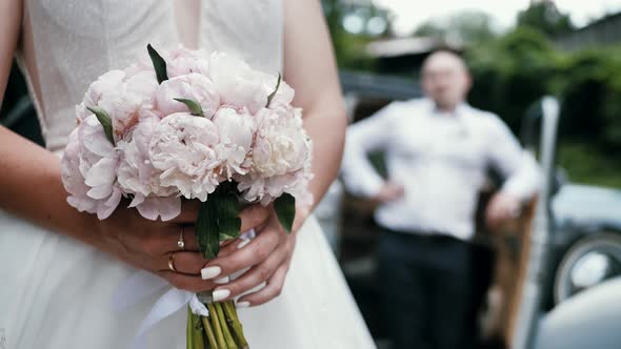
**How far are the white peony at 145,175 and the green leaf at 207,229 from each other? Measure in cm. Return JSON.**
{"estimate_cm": 8.8}

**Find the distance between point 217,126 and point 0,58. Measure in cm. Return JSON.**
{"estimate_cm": 28.9}

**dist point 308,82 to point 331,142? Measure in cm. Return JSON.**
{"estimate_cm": 8.1}

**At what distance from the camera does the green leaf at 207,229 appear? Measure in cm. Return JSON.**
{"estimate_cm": 109.4}

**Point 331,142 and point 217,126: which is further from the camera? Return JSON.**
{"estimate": "point 331,142"}

